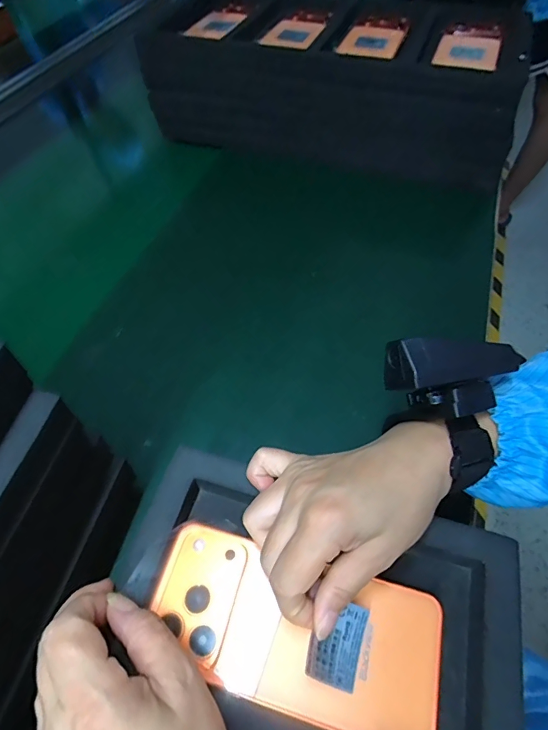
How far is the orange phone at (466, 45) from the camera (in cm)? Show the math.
Edge pixels: (436, 48), (500, 48)
True size across the line of sight ≈ 8.1 cm
Apparent size = 500 - 436 = 64 px
Focal length ≈ 420 px
Distance from the camera = focal length × true size / apparent size = 420 × 8.1 / 64 = 53.2 cm
